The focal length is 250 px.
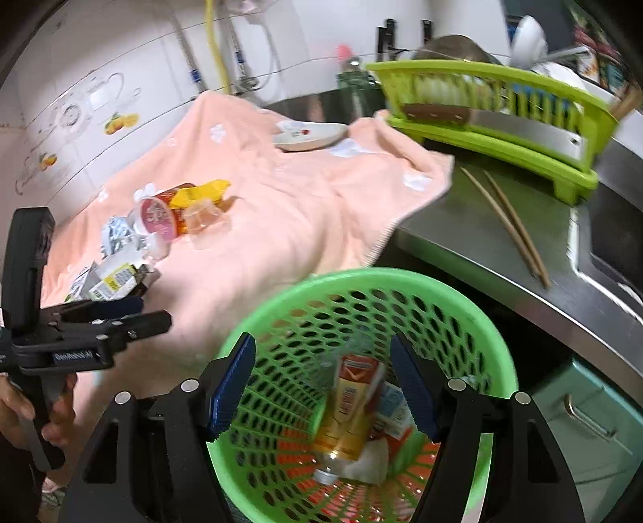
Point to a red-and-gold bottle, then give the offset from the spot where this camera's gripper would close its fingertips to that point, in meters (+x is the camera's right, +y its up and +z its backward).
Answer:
(349, 410), offset (0.034, -0.130, -0.138)

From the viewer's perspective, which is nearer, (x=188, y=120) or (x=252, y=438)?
(x=252, y=438)

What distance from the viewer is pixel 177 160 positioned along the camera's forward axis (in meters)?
0.504

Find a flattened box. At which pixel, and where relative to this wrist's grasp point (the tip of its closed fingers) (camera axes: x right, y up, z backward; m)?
(108, 278), offset (-0.309, 0.030, -0.131)

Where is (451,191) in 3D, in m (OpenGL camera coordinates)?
(0.171, 0.108, -0.281)

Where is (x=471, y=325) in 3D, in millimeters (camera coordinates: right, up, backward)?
(137, -47, -191)

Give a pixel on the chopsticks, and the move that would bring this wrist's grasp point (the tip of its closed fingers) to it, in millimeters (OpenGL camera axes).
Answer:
(506, 225), offset (202, 89, -82)

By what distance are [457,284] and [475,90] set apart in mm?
284

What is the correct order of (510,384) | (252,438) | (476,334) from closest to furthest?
(510,384)
(476,334)
(252,438)

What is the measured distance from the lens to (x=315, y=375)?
1.107ft

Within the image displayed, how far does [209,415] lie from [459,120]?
0.409 meters

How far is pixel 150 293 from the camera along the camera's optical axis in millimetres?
263

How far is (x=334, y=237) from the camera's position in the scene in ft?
0.945

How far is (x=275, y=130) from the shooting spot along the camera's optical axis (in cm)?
56.0

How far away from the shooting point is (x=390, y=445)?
282mm

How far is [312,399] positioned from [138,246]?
395mm

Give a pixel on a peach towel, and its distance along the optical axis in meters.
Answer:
(289, 209), 0.306 meters

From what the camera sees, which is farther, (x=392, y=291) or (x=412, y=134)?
(x=412, y=134)

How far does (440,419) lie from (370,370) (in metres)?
0.250

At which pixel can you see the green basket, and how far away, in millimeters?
(498, 342), 164 millimeters

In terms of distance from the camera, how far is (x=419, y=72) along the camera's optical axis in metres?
0.265

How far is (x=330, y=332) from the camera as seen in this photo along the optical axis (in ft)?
0.992

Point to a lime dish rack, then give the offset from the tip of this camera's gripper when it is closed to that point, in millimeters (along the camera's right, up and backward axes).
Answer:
(490,149), offset (252, 223, -141)
